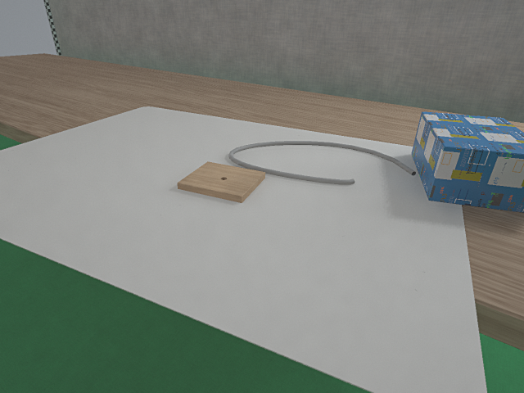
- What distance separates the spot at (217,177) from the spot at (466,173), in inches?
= 11
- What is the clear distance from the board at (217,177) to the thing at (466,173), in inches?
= 7
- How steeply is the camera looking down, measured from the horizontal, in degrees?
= 29
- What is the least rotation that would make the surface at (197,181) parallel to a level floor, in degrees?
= 0
